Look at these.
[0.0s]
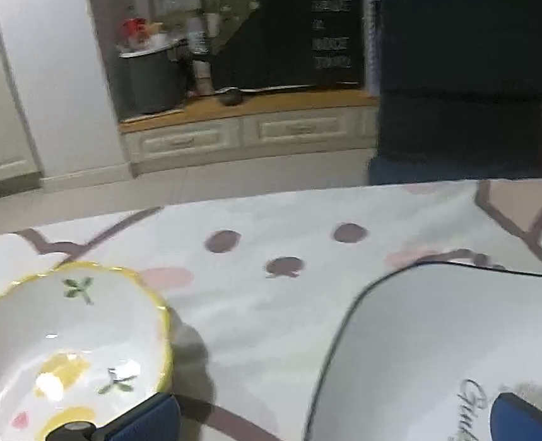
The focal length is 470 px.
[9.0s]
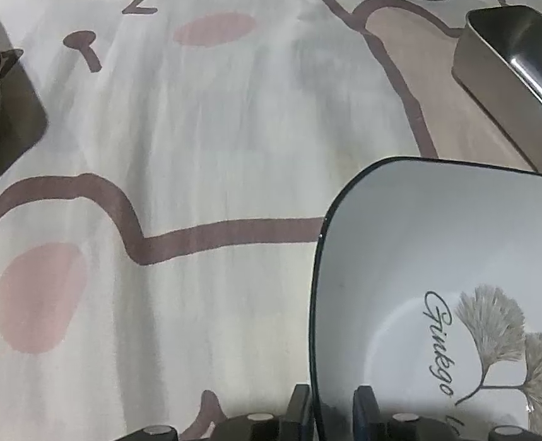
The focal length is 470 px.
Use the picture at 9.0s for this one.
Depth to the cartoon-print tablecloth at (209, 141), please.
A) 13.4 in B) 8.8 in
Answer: B
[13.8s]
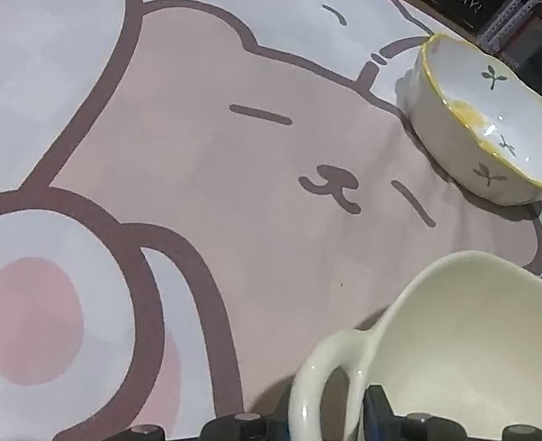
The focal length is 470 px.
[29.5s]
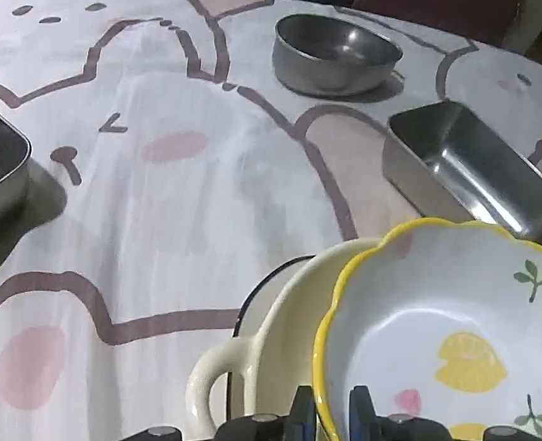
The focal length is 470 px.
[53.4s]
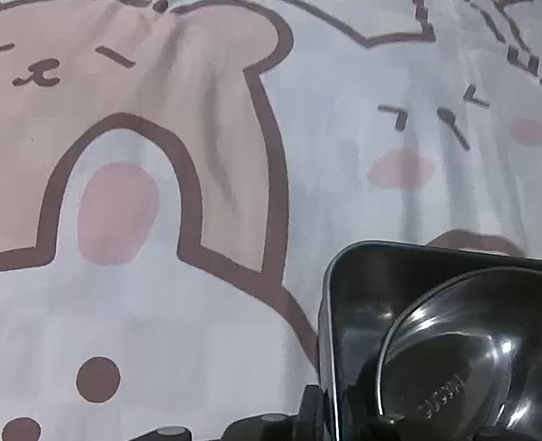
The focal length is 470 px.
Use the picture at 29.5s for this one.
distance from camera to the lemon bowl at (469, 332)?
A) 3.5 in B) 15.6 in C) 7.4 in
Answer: C
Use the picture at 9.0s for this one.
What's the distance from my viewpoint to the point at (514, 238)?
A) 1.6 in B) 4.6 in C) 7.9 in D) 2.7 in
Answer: C
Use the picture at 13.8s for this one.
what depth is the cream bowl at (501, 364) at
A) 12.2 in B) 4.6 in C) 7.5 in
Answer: C
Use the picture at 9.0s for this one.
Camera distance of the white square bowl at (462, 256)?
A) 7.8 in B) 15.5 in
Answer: A
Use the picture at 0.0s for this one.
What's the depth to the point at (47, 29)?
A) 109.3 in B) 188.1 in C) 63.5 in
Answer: C
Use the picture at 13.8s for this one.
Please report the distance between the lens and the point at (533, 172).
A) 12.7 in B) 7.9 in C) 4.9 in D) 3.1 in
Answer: A
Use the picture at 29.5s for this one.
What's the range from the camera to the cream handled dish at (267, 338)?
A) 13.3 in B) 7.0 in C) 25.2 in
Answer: B
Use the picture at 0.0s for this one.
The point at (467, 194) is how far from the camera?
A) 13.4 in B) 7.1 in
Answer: A
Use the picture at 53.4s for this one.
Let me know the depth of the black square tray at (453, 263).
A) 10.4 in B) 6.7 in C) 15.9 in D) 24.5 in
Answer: B
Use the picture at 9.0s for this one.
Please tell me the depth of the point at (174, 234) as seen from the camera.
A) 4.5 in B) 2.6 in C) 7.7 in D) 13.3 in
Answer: C
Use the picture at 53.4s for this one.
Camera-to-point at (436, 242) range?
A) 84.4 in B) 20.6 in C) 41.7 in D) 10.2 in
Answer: D
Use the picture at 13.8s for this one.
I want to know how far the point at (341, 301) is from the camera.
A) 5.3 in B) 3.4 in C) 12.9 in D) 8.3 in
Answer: D
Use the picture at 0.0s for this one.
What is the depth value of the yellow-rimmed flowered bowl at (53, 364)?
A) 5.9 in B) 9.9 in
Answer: B
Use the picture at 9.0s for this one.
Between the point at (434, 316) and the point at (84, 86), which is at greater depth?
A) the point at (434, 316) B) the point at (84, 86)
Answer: B
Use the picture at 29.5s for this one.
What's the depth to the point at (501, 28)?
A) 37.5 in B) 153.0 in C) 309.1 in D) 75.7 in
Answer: D
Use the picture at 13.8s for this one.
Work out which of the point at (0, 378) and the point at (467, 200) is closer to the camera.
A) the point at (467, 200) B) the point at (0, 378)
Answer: B
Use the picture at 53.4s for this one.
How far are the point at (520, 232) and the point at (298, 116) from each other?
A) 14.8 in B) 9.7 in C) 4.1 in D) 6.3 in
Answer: D
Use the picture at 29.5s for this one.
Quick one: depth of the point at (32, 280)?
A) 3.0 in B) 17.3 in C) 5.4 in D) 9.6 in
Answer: D
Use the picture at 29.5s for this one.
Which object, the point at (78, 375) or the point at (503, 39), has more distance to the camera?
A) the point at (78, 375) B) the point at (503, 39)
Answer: B
